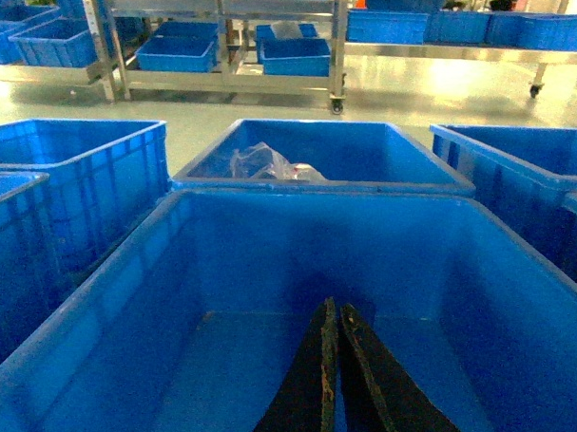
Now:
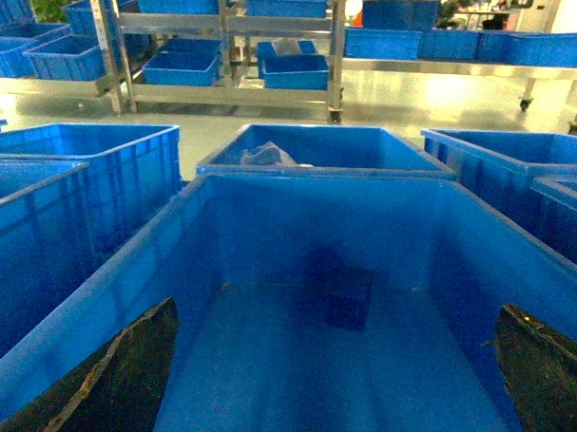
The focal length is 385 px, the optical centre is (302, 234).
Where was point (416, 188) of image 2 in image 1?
[427, 207]
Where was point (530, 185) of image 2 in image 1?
[562, 202]
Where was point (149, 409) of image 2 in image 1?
on the gripper
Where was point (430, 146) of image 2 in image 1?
[439, 146]
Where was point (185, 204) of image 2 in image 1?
[149, 237]
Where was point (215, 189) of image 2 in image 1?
[192, 209]
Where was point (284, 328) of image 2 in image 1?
[272, 373]
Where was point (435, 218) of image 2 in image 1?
[449, 242]
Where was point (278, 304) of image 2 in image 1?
[267, 340]
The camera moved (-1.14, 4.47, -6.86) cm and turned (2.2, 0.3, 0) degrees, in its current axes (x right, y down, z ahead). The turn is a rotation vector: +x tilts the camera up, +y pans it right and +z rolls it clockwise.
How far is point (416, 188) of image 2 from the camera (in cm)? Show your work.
Same point in image 1: (427, 207)
Lens distortion: small
Corrected for the turn = (427, 207) rotated by (-2.2, -0.3, 0) degrees = (425, 222)
Disparity in y = 222 − 188 = 34 px
Pixels from centre = 222 − 234 = -12 px
Depth = (focal length × move down − pixels from centre × move ahead) / disparity = (385 × 4.47 − (-12) × (-6.86)) / 34 = (1720.95 − 82.32) / 34 = 1638.63 / 34 = 48.2 cm
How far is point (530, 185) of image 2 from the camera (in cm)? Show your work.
Same point in image 1: (562, 202)
Lens distortion: small
Corrected for the turn = (562, 202) rotated by (-2.2, -0.3, 0) degrees = (558, 217)
Disparity in y = 217 − 185 = 32 px
Pixels from centre = 217 − 234 = -17 px
Depth = (focal length × move down − pixels from centre × move ahead) / disparity = (385 × 4.47 − (-17) × (-6.86)) / 32 = (1720.95 − 116.62) / 32 = 1604.33 / 32 = 50.1 cm
